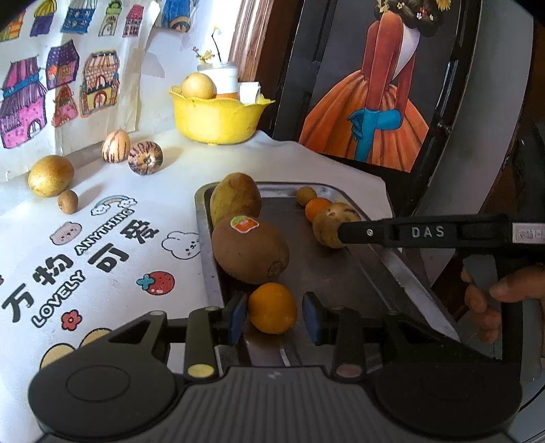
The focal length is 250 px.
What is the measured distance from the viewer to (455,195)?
106.4 centimetres

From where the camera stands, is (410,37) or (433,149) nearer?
(410,37)

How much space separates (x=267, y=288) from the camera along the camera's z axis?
150 mm

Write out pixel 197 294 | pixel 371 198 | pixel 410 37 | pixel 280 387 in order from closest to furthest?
pixel 280 387 → pixel 197 294 → pixel 371 198 → pixel 410 37

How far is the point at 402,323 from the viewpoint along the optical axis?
0.271ft

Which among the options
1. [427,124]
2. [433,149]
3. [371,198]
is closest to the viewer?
[371,198]

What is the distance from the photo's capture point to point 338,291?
0.216m

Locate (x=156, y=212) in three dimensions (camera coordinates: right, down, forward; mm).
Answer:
(-129, -25, 256)

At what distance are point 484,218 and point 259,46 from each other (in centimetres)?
57.0

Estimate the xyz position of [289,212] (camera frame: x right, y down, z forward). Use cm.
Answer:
(1.8, -2.8, 30.6)

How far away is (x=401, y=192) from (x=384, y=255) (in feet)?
3.291

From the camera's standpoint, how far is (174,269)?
200 mm

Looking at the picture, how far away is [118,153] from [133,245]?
206 millimetres

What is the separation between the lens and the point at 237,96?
1.431 feet

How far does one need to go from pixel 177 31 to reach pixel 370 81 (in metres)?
0.663

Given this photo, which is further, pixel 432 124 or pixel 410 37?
pixel 432 124

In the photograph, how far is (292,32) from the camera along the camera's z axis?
1.886ft

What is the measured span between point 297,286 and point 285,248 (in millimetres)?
40

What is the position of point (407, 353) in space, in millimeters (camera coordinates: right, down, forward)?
(40, 35, 62)

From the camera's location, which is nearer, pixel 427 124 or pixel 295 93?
pixel 295 93

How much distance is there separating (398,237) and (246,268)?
0.106 metres

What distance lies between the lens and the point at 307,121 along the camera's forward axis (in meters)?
0.781

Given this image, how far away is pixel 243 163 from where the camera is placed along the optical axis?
0.408 m
